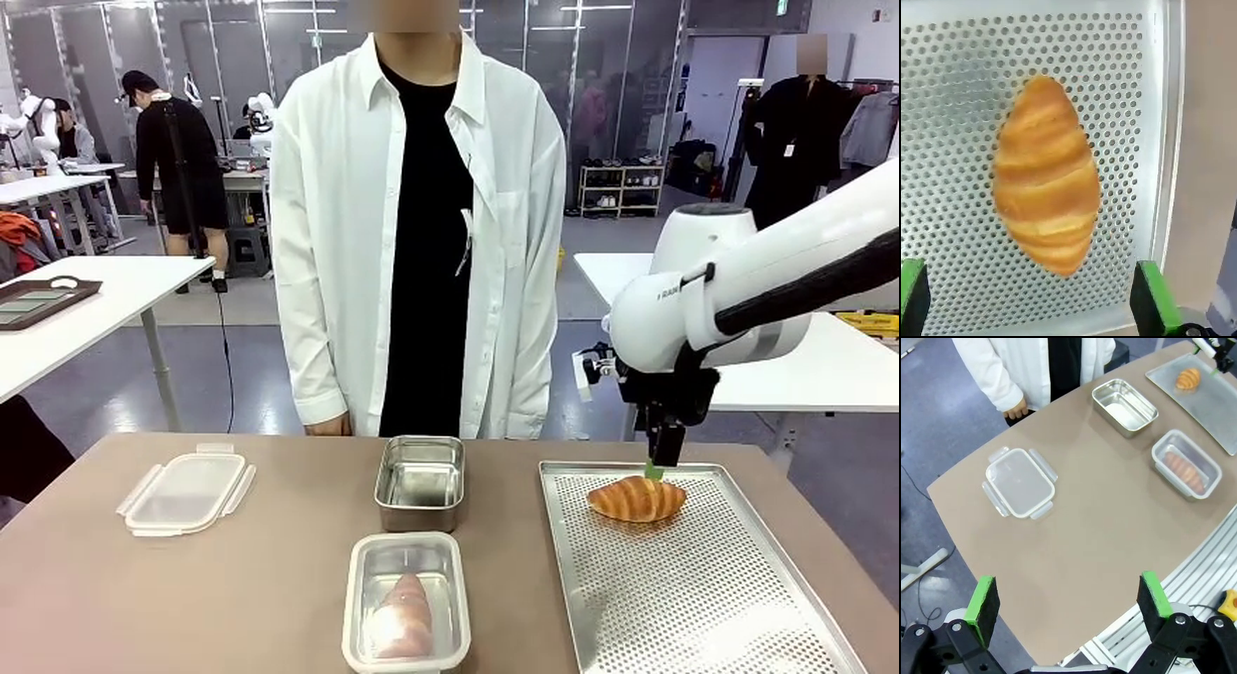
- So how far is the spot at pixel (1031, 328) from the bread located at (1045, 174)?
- 17.9 cm.
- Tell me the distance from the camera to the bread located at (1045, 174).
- 21.6 cm.
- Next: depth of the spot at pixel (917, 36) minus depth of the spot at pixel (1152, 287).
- 8.5 cm.
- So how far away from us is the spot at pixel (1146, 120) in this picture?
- 26.9 cm.
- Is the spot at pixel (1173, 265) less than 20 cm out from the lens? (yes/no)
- No.
